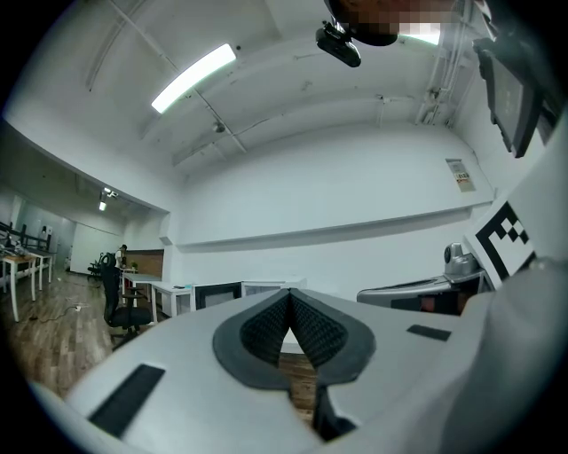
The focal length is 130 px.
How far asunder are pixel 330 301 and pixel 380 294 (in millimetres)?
81

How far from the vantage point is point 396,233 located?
1262mm

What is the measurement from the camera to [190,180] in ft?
8.096

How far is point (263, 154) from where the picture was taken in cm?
197.5

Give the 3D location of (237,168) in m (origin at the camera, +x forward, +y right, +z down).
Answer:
(2.070, -0.815, -0.973)

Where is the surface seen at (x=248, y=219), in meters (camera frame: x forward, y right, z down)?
(1.723, -0.488, -0.084)

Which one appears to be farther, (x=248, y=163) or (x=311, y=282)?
(x=248, y=163)

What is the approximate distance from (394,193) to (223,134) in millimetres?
2540

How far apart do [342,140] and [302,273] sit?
1.871m

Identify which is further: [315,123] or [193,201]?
[193,201]

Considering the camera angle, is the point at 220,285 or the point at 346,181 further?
the point at 346,181

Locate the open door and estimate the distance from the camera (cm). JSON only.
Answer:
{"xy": [219, 295], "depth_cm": 69.4}

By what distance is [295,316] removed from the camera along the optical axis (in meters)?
0.090

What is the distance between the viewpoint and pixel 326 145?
1.675 metres

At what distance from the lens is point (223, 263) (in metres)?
1.828

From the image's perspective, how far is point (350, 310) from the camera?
2.53 inches

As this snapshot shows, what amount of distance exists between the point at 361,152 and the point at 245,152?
6.042 ft

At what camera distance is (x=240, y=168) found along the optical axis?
2.052 m
